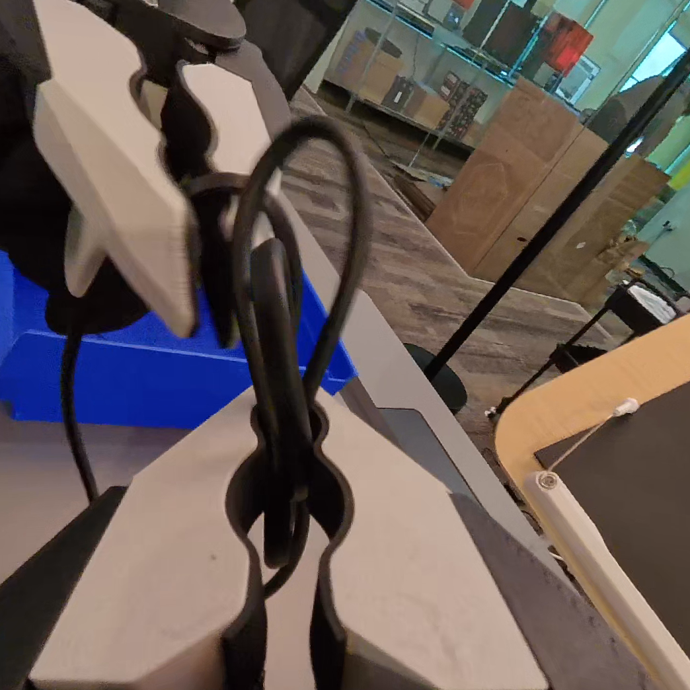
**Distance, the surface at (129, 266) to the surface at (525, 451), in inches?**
13.7 inches.

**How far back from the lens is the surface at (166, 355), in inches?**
15.3 inches.

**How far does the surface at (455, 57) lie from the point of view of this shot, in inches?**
210.4 inches.

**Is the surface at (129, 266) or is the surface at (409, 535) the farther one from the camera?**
The surface at (129, 266).

